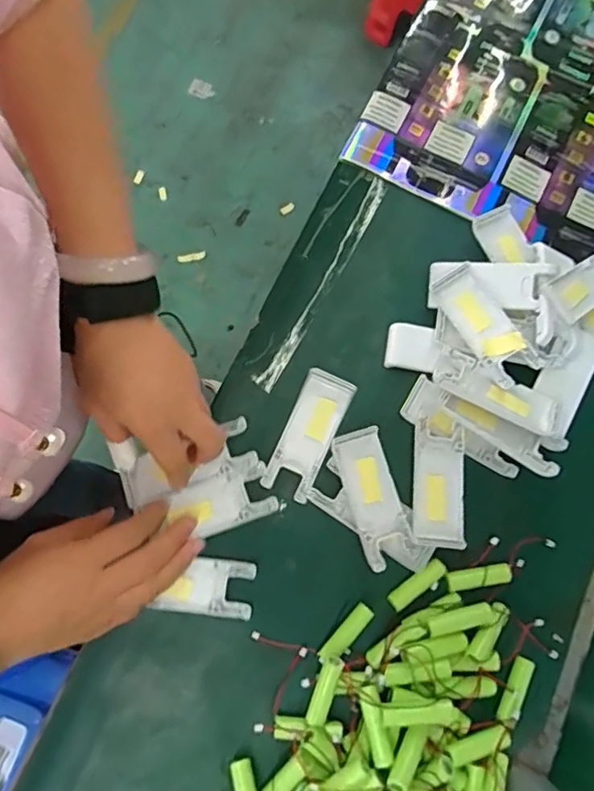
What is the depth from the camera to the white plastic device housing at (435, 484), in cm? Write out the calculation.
Edge pixels: (430, 418), (433, 545)
Real span across the view ≈ 10.2 cm
Span in the image = √((433 − 430)² + (545 − 418)²) = 127 px
Focal length ≈ 560 px
Distance = focal length × real span ÷ span in the image = 560 × 10.2 ÷ 127 = 45.0 cm
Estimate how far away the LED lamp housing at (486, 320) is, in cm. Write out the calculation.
Edge pixels: (450, 264), (536, 369)
Real span across the view ≈ 11.3 cm
Span in the image = √((536 − 450)² + (369 − 264)²) = 136 px
Distance = focal length × real span ÷ span in the image = 560 × 11.3 ÷ 136 = 46.5 cm
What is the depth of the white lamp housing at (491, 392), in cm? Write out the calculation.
Edge pixels: (436, 361), (555, 418)
Real span across the view ≈ 10.7 cm
Span in the image = √((555 − 436)² + (418 − 361)²) = 132 px
Distance = focal length × real span ÷ span in the image = 560 × 10.7 ÷ 132 = 45.4 cm
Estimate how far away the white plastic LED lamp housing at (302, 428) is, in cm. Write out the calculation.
Edge pixels: (321, 370), (268, 489)
Real span across the view ≈ 10.8 cm
Span in the image = √((321 − 268)² + (489 − 370)²) = 130 px
Distance = focal length × real span ÷ span in the image = 560 × 10.8 ÷ 130 = 46.5 cm
